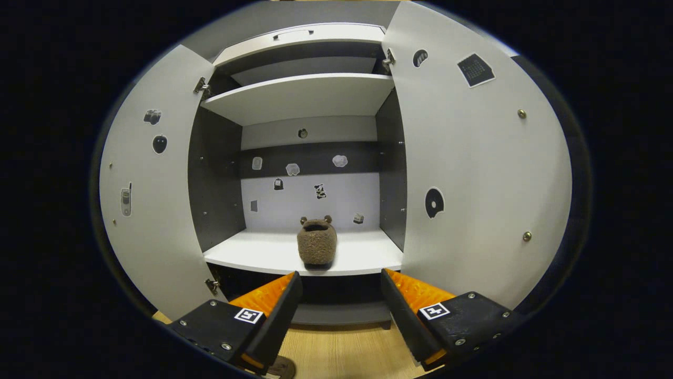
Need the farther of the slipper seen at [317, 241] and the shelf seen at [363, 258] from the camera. shelf
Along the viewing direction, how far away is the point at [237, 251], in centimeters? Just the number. 37.5
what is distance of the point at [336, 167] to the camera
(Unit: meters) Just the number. 0.586
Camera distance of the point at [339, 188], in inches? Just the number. 23.4
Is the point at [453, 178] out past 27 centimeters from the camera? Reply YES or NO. NO
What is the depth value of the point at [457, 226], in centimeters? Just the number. 14.9
